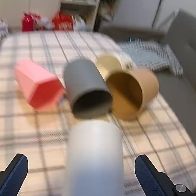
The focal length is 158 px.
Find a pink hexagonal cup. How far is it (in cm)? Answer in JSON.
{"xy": [38, 84], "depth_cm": 22.5}
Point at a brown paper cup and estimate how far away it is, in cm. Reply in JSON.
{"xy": [130, 92], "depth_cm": 33.6}
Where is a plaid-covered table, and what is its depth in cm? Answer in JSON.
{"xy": [40, 133], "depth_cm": 23.9}
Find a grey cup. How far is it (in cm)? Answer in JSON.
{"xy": [86, 90], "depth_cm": 22.5}
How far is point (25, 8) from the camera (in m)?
1.40
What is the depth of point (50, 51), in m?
0.41
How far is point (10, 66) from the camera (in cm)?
33.9
